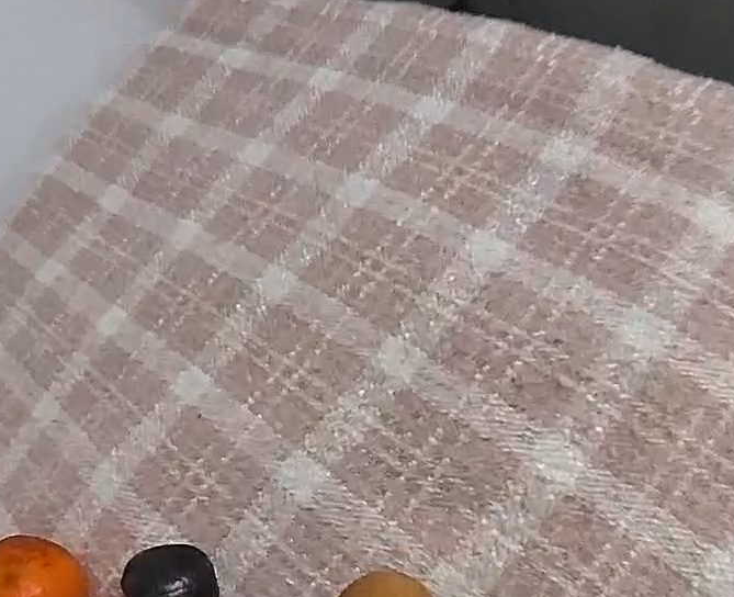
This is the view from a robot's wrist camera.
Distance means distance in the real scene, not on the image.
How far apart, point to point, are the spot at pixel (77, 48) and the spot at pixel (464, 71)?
From the spot at pixel (77, 48) to the spot at pixel (464, 71) it is 0.180 metres.
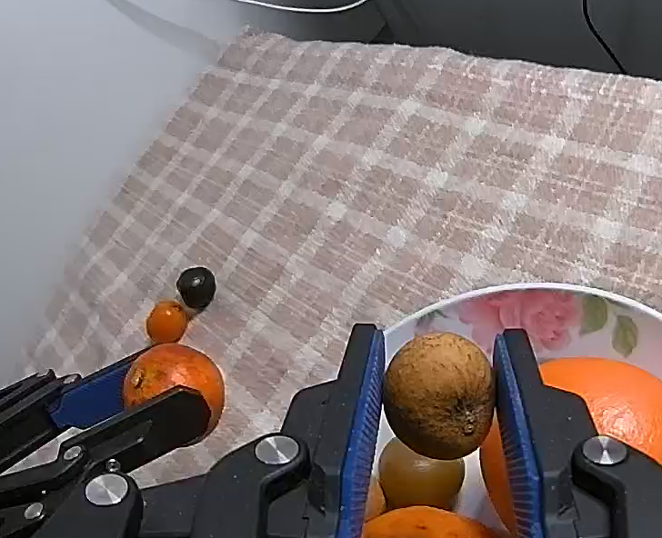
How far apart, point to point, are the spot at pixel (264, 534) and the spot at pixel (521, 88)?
From the spot at pixel (264, 534) to the spot at pixel (521, 88) it is 0.284 metres.
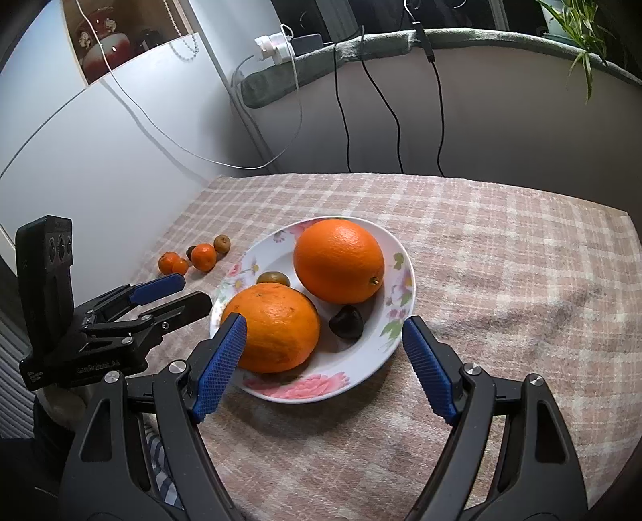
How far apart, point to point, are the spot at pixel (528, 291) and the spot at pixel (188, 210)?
From the spot at pixel (528, 291) to the spot at pixel (188, 210) it is 0.598 metres.
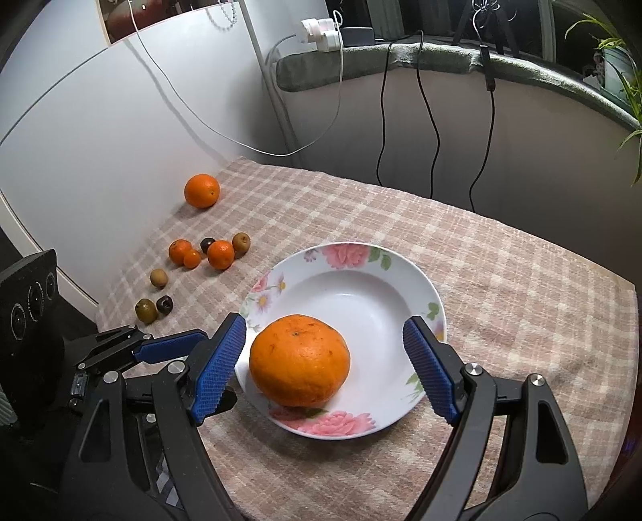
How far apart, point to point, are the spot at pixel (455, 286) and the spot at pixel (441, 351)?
From the spot at pixel (455, 286) to the spot at pixel (441, 351) it is 0.166 metres.
